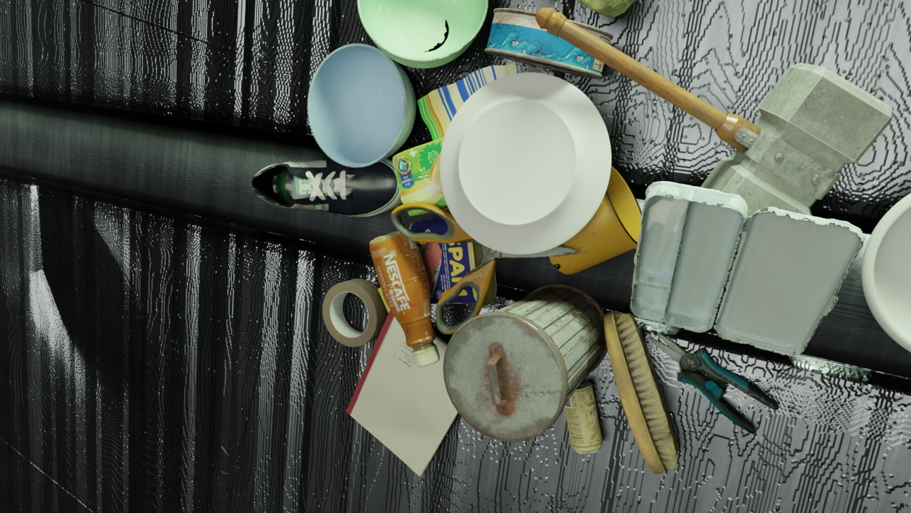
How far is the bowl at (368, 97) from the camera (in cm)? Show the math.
Opposite edges: (361, 43), (361, 167)
Physical size across the view ≈ 16.0 cm
Size in pixels = 167 - 43 = 124 px
Focal length ≈ 650 px
Depth = focal length * physical size / size in pixels = 650 * 16.0 / 124 = 83.9 cm
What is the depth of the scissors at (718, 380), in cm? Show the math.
Opposite edges: (651, 334), (778, 407)
Physical size across the view ≈ 16.3 cm
Size in pixels = sqrt((778 - 651)^2 + (407 - 334)^2) = 146 px
Depth = focal length * physical size / size in pixels = 650 * 16.3 / 146 = 72.6 cm
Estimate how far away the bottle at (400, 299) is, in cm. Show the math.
Opposite edges: (390, 232), (426, 365)
Physical size across the view ≈ 16.9 cm
Size in pixels = sqrt((426 - 390)^2 + (365 - 232)^2) = 138 px
Depth = focal length * physical size / size in pixels = 650 * 16.9 / 138 = 79.6 cm
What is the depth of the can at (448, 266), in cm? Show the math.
Opposite edges: (435, 217), (435, 301)
Physical size across the view ≈ 10.6 cm
Size in pixels = 301 - 217 = 84 px
Depth = focal length * physical size / size in pixels = 650 * 10.6 / 84 = 82.0 cm
